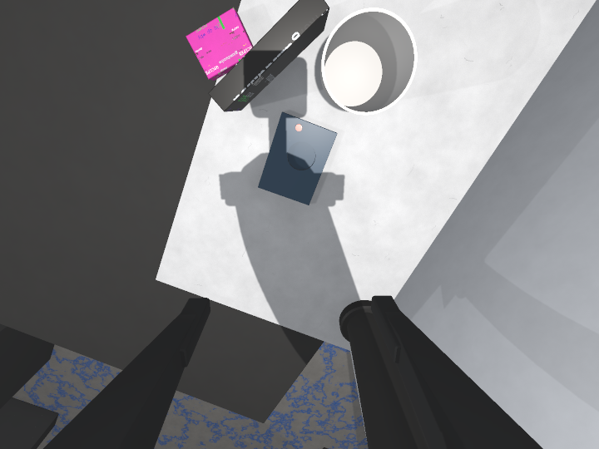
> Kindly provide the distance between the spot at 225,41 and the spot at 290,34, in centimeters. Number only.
11.2
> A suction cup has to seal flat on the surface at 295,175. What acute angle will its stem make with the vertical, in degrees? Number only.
0
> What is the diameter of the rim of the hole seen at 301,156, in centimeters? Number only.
4.2
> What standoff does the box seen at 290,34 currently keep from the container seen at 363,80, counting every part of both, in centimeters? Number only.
1.8
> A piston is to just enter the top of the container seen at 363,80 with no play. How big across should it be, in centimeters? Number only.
9.0
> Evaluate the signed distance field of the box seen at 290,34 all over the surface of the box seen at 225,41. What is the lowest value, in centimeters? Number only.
1.0
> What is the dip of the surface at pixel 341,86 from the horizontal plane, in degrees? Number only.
0
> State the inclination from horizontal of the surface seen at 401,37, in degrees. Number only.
89
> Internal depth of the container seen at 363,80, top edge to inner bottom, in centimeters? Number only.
11.0
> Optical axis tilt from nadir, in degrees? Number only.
22
